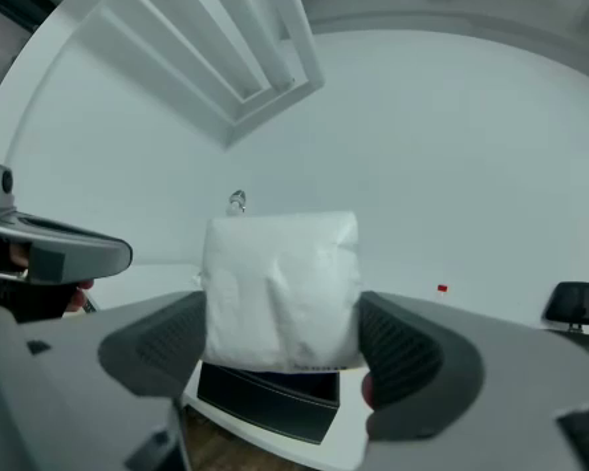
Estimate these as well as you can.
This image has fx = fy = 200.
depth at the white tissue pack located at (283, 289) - 9.1 centimeters
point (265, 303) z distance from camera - 9.2 centimeters
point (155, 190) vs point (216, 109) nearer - point (155, 190)
